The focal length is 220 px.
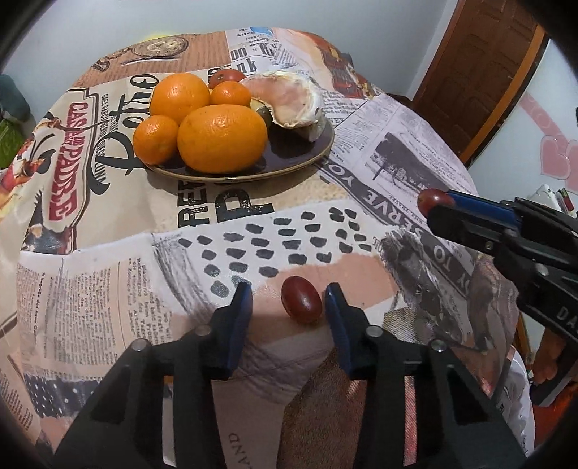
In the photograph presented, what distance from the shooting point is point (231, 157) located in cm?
13.1

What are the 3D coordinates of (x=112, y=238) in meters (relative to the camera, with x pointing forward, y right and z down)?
(0.127, -0.133, 0.004)

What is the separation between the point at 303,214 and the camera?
162 millimetres

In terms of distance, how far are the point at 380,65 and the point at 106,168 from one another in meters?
1.98

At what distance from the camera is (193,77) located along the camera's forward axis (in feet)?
0.47

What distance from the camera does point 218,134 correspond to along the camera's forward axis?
0.400 ft

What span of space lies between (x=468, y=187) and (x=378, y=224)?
0.20 metres

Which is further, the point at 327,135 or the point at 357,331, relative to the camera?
the point at 327,135

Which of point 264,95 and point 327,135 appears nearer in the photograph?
point 264,95

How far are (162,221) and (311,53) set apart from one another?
16.23 inches

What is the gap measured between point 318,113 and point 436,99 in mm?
2117

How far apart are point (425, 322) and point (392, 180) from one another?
14.4 cm

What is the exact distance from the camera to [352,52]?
3.803ft

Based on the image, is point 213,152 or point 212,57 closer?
point 213,152

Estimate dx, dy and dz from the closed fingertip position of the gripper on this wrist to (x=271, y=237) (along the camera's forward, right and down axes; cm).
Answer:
(1.9, -1.2, -3.1)

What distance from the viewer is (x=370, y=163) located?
8.50 inches

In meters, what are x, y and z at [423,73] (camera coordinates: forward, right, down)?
(1.375, 1.240, -1.484)

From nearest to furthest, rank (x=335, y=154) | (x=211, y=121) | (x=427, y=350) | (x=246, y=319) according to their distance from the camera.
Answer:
(x=427, y=350), (x=246, y=319), (x=211, y=121), (x=335, y=154)

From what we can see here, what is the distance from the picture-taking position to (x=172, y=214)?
147 millimetres

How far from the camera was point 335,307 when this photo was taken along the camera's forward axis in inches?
3.82

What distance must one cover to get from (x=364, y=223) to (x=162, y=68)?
427 mm

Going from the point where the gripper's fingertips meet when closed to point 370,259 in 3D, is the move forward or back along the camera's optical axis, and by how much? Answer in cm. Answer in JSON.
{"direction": "forward", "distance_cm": 2.1}

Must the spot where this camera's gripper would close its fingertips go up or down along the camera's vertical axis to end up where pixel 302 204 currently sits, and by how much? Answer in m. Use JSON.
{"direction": "up", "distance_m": 0.056}

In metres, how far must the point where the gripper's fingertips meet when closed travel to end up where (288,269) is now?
0.01

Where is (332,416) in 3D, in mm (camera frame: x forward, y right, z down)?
(89, 23, 100)

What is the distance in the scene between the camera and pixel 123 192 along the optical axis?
0.476ft

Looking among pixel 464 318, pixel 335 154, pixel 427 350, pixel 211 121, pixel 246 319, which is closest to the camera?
pixel 427 350
